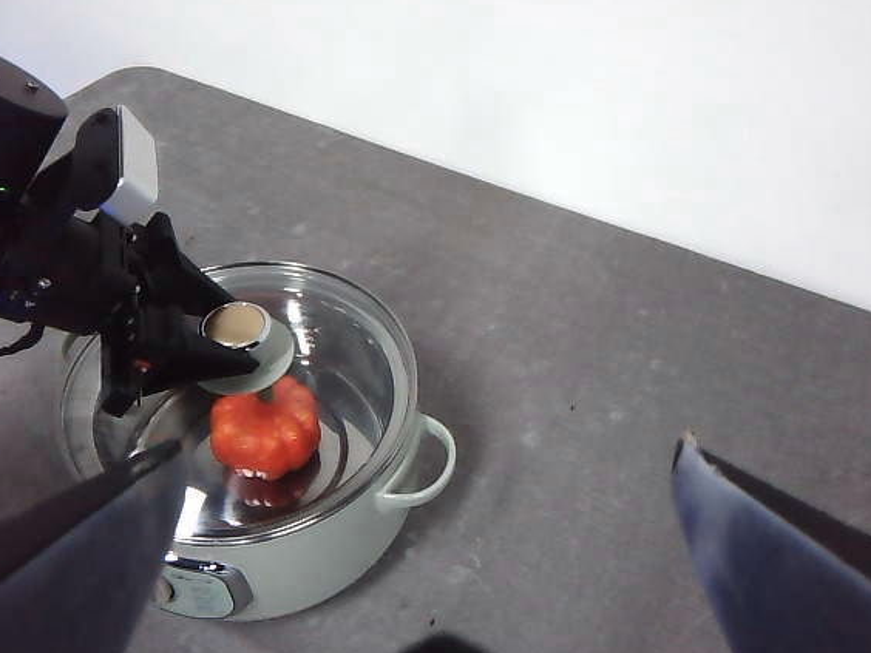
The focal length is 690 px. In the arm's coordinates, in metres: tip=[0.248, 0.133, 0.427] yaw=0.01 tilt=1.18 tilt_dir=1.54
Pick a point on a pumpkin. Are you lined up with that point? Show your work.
Pumpkin: at (267, 429)
Spot straight below the gripper: below the picture
Offset right in the picture ≈ -0.086 m
Offset up in the picture ≈ 0.224 m
Picture right, in the arm's axes = (cos(yaw), sin(yaw)) = (cos(0.01), sin(0.01)) = (1.000, 0.010)
Picture up, in the arm's axes = (-sin(yaw), cos(yaw)) = (-0.010, 1.000)
Move = offset right × picture right + offset up × picture up = -0.086 × (1.000, 0.010) + 0.224 × (-0.010, 1.000) = (-0.088, 0.223) m
Target = tip + move = (0.248, 0.133) + (-0.088, 0.223) = (0.160, 0.356) m
Distance to move = √((-0.088)² + 0.223²) = 0.240 m
Lined up (within 0.02 m)? 0.240 ≥ 0.02, so no
